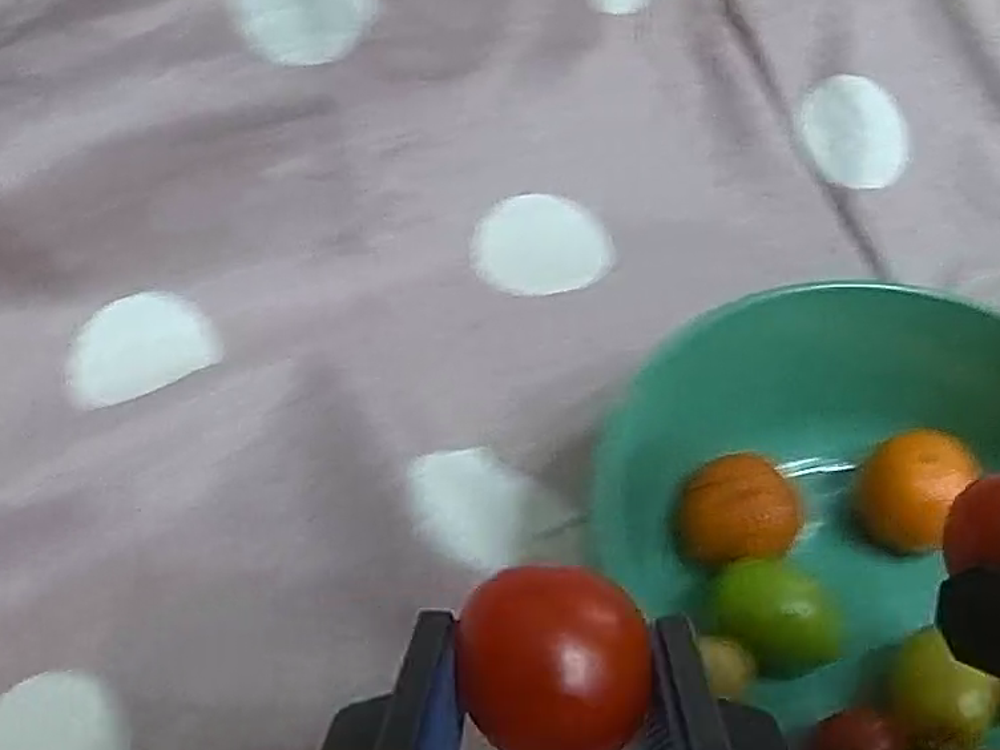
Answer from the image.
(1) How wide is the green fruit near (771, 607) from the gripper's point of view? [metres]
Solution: 0.029 m.
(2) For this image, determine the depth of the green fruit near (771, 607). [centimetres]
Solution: 23.8 cm.
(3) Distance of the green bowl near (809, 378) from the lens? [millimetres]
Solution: 285 mm.
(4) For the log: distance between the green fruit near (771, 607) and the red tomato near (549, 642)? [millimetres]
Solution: 152 mm.
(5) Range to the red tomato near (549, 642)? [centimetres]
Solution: 10.3 cm.
